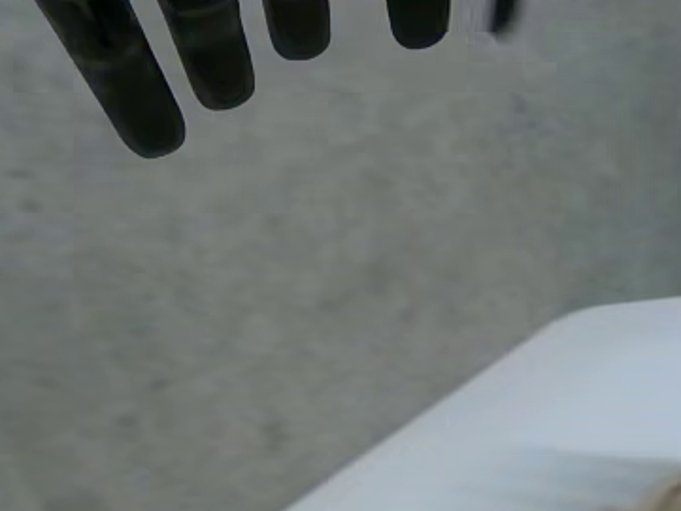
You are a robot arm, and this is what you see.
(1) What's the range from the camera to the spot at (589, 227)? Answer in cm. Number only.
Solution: 99.1
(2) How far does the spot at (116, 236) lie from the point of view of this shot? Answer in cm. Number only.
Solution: 68.6
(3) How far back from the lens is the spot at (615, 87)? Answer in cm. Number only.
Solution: 105.9
